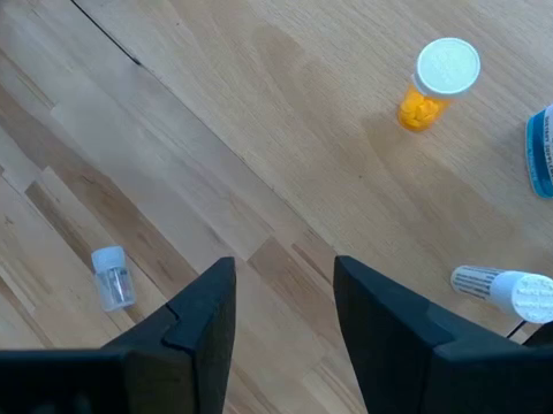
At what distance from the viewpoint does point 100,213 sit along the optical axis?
0.41 meters

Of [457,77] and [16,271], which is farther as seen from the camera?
[16,271]

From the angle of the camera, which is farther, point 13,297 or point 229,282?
point 13,297

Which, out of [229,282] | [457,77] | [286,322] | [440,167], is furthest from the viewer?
[286,322]

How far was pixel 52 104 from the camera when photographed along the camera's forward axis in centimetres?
42.8

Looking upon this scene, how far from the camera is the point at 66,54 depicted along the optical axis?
43.3 centimetres

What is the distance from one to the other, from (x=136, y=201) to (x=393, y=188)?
28.5cm

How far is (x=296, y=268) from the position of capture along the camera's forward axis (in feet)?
1.23

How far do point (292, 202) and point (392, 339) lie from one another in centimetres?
16.5

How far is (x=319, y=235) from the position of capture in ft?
0.76

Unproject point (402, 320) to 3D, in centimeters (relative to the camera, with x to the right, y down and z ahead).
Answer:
(2.3, 2.1, 6.9)

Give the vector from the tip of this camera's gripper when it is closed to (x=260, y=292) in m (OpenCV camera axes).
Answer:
(-0.020, 0.068, 0.267)

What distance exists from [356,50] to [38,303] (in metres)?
0.42

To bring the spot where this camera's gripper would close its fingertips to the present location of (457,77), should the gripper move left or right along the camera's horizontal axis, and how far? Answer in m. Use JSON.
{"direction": "right", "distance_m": 0.076}

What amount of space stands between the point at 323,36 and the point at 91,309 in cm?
35.8

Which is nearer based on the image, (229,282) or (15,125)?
(229,282)

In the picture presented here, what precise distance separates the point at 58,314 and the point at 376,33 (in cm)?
41.6

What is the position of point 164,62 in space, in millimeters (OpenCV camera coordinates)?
(-78, -101, 254)

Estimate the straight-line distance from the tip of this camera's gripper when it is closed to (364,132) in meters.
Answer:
0.15

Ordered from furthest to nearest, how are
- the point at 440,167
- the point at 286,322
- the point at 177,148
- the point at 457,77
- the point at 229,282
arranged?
the point at 177,148, the point at 286,322, the point at 440,167, the point at 457,77, the point at 229,282

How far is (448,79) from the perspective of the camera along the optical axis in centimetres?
16.8

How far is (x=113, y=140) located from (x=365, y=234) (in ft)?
1.04

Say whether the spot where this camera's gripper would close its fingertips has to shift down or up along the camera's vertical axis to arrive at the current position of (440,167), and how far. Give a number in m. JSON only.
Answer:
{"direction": "up", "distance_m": 0.042}

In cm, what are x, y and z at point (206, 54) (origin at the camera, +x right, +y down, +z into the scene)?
(-4.8, -10.4, 25.1)

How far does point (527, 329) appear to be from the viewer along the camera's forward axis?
20.9 centimetres

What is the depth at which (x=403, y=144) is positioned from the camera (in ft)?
0.75

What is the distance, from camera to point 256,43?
0.25 meters
